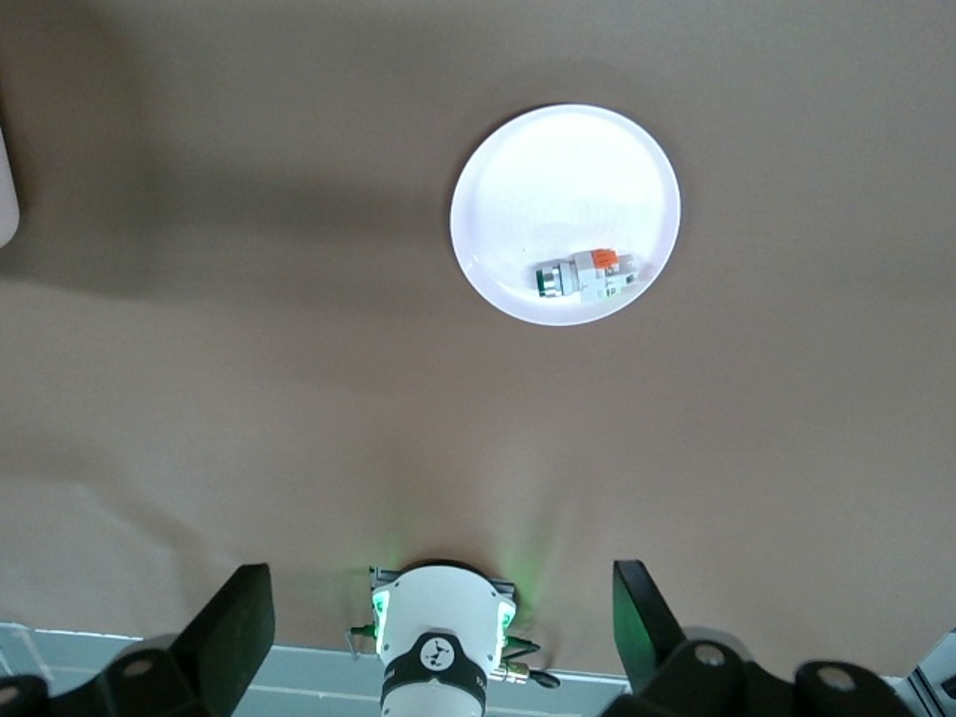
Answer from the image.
[request] Should the hand be moved left or right to match up with the plate at (569,179)?
[A] right
[B] left
[reply] [A] right
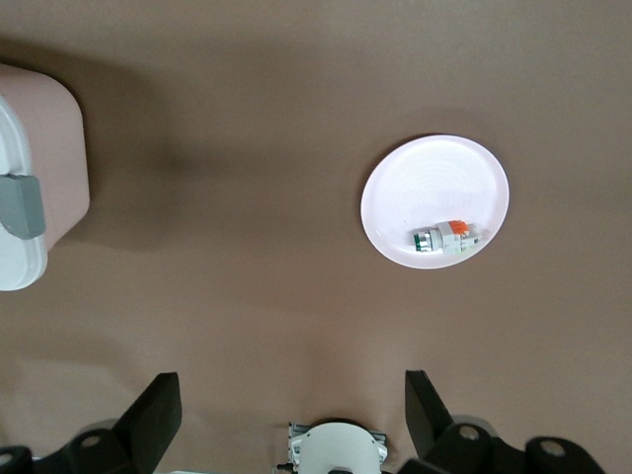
[request] Should the hand be moved left or right to match up with the plate at (439,178)?
[A] right
[B] left
[reply] [A] right
